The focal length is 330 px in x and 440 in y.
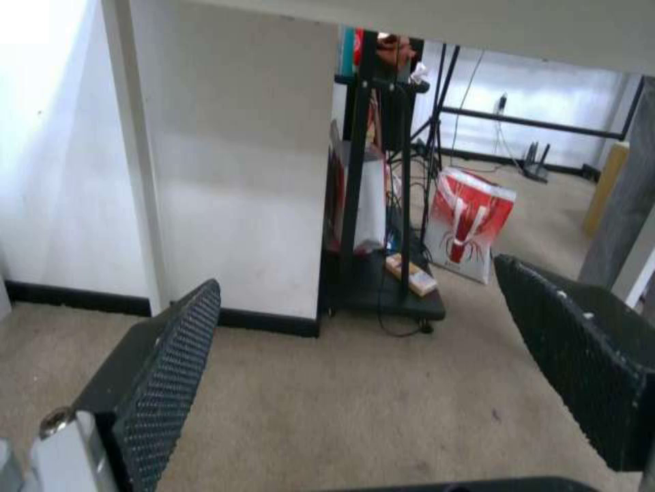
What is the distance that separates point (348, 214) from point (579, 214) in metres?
2.072

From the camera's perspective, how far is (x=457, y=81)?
2753mm

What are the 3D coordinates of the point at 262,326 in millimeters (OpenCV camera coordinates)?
(-203, 167, 1001)

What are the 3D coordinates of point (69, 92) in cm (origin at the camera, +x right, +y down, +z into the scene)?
(-61.3, -28.3, 76.7)

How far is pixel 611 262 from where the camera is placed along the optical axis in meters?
1.128

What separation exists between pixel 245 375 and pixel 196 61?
1.930 ft

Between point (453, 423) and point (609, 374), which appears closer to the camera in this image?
point (609, 374)

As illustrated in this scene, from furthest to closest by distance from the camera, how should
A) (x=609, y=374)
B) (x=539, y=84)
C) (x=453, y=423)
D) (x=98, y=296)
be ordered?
(x=539, y=84)
(x=98, y=296)
(x=453, y=423)
(x=609, y=374)

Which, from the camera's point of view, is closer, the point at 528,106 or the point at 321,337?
the point at 321,337

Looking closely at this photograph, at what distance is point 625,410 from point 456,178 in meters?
1.383

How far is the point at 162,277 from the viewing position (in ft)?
2.857

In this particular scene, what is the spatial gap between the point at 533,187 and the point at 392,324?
2.102 metres

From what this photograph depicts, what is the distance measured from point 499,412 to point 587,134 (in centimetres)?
263.4

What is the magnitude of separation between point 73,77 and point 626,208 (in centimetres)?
158.9

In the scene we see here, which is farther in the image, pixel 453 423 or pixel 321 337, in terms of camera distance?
pixel 321 337

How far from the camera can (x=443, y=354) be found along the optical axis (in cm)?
104.2

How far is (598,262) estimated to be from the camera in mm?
1159

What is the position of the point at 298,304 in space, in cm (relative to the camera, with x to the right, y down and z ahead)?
(-9.2, 11.4, 98.4)

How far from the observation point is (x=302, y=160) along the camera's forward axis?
83.1 cm

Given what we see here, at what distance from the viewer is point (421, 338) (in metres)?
1.083

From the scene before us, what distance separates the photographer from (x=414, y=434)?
2.672ft

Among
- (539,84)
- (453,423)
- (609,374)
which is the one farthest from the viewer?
(539,84)

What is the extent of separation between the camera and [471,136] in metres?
2.915
